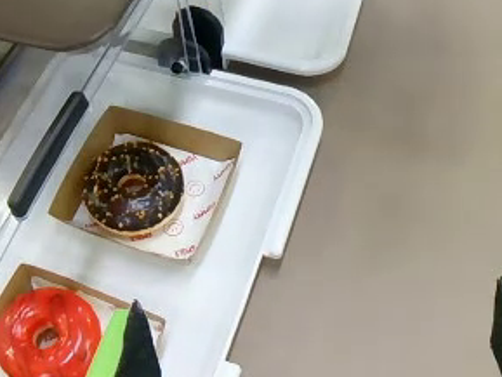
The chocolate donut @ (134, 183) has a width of 9.0 cm.
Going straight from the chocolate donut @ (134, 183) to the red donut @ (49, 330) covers 15.3 cm.
